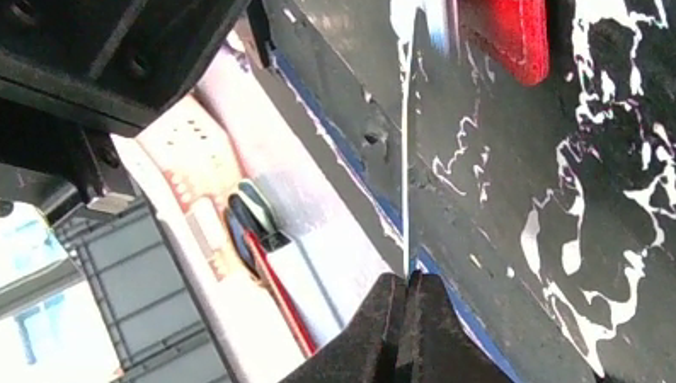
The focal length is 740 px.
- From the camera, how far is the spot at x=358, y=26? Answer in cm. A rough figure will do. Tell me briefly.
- It's roughly 24 centimetres from the lens.
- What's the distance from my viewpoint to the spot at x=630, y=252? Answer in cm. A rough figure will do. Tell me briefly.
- About 15 centimetres from the camera.
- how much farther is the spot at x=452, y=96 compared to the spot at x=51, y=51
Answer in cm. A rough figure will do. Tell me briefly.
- Looks like 5 centimetres.
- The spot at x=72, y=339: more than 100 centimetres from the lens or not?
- yes
